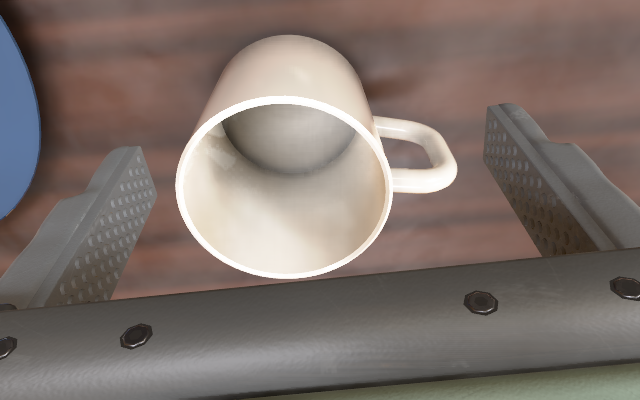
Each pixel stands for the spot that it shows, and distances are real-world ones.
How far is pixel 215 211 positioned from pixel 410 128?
0.11 metres

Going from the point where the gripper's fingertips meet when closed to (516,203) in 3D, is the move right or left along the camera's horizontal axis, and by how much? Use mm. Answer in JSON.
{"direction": "right", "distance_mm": 56}

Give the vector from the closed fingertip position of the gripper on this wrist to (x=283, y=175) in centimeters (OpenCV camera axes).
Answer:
(-2.0, 0.1, 13.6)

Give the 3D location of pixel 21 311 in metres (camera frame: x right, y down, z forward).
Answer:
(-0.048, 0.018, 0.080)

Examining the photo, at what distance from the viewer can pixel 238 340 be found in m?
0.07

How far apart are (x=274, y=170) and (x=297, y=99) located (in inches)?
4.81

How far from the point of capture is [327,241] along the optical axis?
0.24 metres

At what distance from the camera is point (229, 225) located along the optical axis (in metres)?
0.24

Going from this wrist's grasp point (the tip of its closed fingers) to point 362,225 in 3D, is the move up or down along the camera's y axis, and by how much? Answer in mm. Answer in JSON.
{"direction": "down", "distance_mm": 28}

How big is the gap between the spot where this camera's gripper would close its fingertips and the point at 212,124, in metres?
0.05

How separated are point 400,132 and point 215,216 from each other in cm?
10.6

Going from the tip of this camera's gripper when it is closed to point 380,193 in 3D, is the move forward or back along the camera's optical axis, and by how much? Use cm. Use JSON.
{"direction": "forward", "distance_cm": 5.4}

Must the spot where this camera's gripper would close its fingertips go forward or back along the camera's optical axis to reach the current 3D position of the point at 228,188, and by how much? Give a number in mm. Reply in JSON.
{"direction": "forward", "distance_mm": 96}

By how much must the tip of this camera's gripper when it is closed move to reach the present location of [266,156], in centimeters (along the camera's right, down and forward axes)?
(-3.0, -1.0, 13.2)

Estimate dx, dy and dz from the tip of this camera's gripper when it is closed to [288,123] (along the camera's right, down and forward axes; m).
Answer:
(-0.016, -0.028, 0.121)

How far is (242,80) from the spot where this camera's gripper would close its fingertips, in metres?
0.06

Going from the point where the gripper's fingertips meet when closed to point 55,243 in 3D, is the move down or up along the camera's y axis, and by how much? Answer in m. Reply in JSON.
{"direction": "down", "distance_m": 0.026}

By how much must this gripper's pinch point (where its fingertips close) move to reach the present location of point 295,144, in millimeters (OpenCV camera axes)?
(-13, -17, 128)

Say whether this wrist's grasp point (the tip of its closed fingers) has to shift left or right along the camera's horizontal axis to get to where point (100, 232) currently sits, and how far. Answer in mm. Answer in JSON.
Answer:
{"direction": "left", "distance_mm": 54}

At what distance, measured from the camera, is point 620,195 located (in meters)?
0.11
